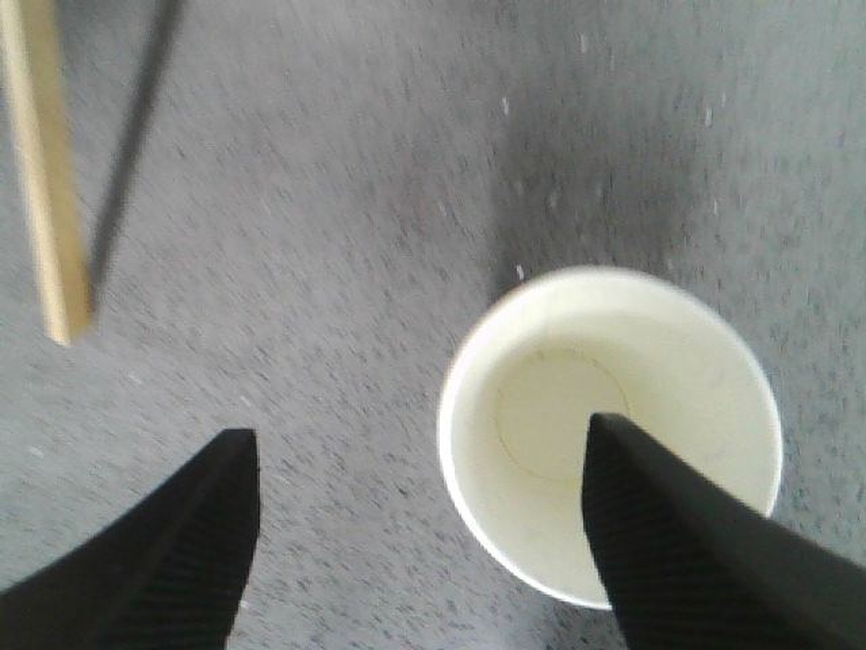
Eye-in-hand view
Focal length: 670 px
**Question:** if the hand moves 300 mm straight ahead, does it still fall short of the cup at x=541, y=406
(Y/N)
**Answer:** N

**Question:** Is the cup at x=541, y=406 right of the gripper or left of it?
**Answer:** right

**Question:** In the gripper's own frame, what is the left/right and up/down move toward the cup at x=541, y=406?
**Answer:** 51 mm right, 69 mm down

